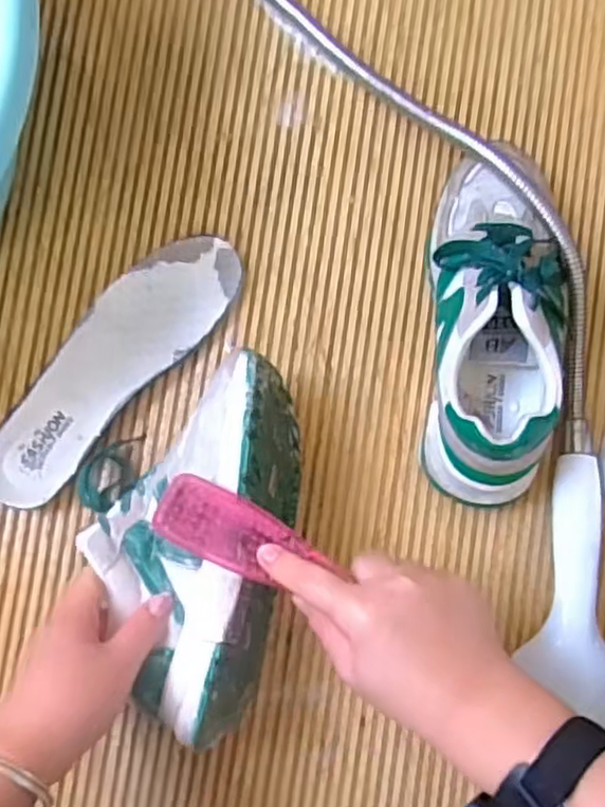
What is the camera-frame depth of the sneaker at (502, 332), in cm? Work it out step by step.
Opposite edges: (491, 168), (477, 507)
Actual span parallel to the image plane ≈ 22.6 cm
Span in the image = sqrt((491 - 477)^2 + (507 - 168)^2) = 339 px
Focal length ≈ 720 px
Distance from the camera = focal length * actual span / span in the image = 720 * 22.6 / 339 = 48.0 cm
